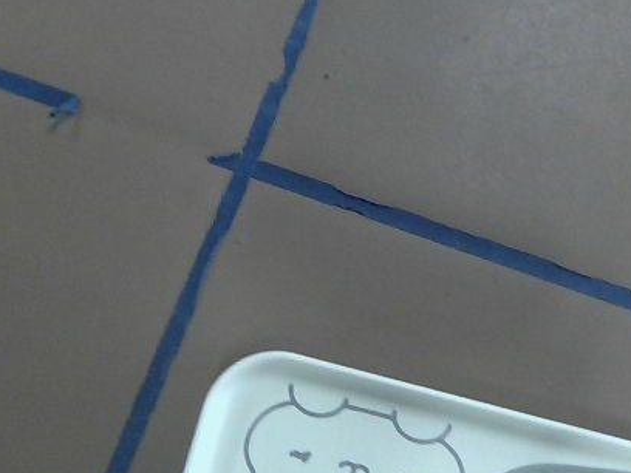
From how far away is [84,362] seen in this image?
0.346 meters

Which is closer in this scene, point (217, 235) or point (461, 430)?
point (461, 430)

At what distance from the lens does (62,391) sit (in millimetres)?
344

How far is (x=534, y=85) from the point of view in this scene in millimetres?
356

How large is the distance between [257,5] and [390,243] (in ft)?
0.461

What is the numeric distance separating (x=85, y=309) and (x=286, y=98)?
14.1 cm

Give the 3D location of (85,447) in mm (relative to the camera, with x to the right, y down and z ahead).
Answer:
(-105, 97, 339)

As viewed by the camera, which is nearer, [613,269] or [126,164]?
[613,269]

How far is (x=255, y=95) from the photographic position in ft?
1.190

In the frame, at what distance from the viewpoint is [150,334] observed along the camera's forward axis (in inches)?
13.62

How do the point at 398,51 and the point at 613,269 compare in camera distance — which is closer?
the point at 613,269

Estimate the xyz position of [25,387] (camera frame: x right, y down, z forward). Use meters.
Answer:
(-0.134, 0.070, 0.345)

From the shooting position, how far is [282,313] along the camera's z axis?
344 mm

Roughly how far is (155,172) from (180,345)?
0.085 m

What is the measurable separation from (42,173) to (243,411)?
0.152 metres

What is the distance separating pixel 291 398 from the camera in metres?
0.336

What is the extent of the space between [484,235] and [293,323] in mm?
102

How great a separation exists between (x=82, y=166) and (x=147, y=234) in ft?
0.154

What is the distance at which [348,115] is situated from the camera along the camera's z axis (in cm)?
35.8

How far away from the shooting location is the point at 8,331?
350mm

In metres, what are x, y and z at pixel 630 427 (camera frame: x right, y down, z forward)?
(0.149, 0.091, 0.326)
